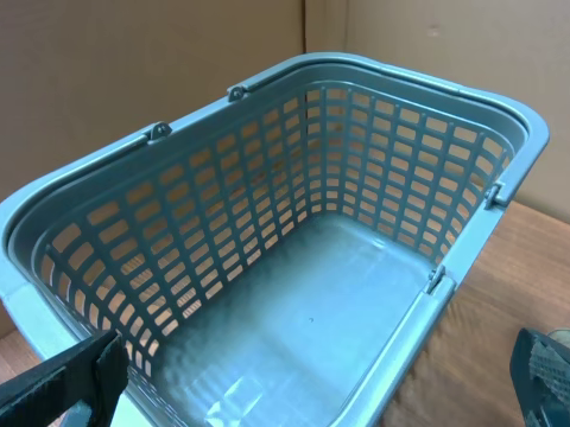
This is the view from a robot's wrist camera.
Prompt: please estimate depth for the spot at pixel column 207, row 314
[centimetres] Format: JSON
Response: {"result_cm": 50.3}

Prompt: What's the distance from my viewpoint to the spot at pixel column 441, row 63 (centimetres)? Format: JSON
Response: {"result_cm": 65.9}

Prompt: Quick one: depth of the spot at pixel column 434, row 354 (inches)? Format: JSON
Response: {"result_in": 18.6}

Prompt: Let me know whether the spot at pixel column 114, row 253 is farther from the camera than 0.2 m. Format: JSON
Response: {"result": true}

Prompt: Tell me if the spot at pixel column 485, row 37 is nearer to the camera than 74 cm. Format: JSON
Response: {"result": true}

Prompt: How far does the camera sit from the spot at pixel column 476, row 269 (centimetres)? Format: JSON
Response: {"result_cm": 56.6}

